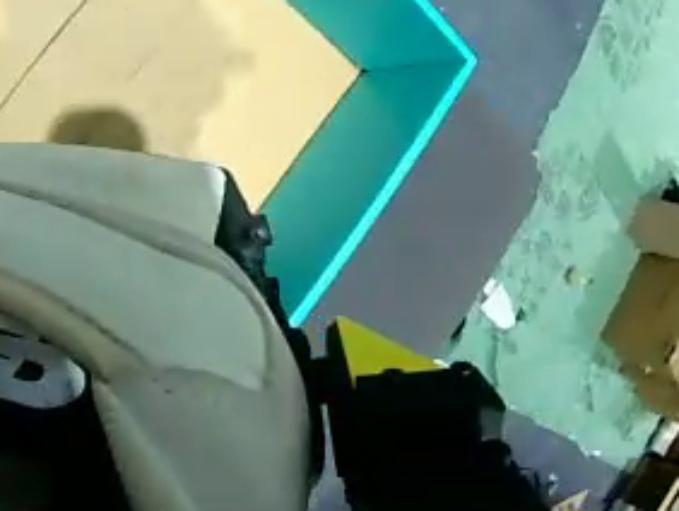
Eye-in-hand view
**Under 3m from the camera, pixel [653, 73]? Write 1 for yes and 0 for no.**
1

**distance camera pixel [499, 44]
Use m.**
Roughly 1.35m.

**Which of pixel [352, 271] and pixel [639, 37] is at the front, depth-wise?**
Pixel [352, 271].

